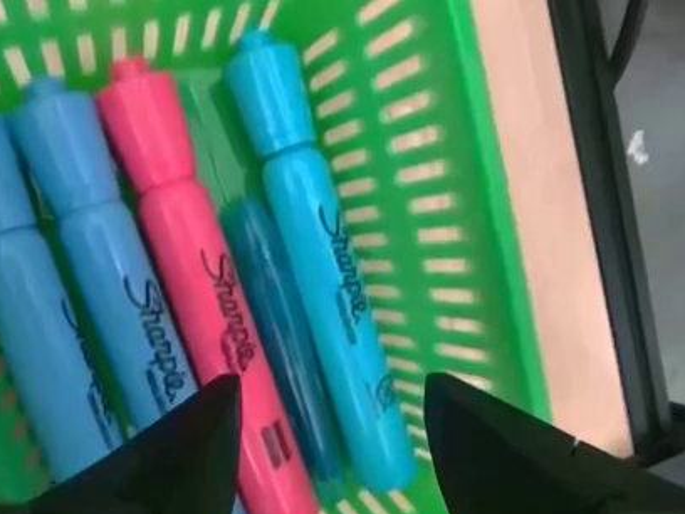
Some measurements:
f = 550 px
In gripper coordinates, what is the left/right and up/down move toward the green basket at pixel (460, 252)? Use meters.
0.026 meters right and 0.027 meters up

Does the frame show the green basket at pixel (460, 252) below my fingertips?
no

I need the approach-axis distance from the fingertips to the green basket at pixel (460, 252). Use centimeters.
1.6 centimeters

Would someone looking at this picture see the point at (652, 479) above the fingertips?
no

